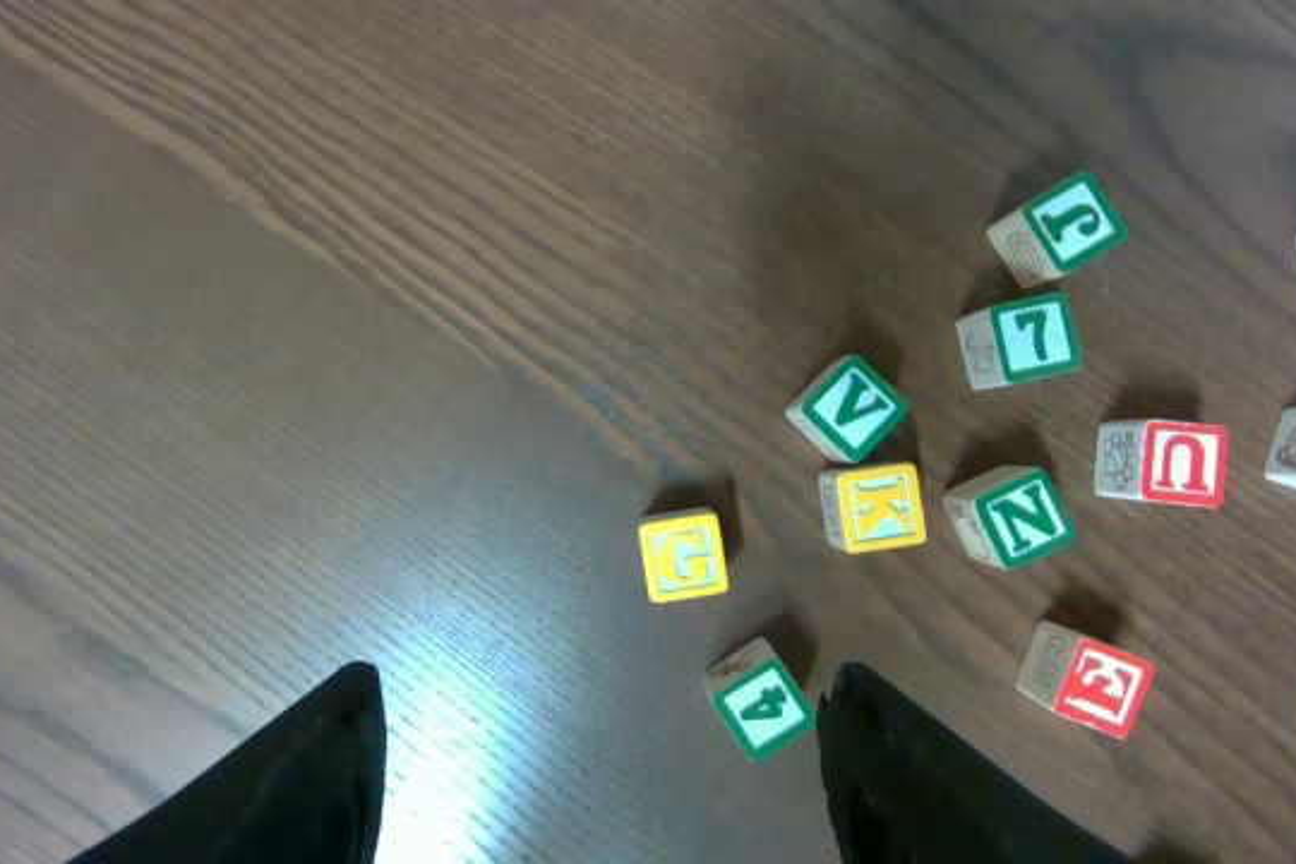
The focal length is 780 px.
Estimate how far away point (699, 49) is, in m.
0.328
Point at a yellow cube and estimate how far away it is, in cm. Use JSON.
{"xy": [682, 565], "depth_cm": 29.3}
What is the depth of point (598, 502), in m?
0.326
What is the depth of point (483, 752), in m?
0.326
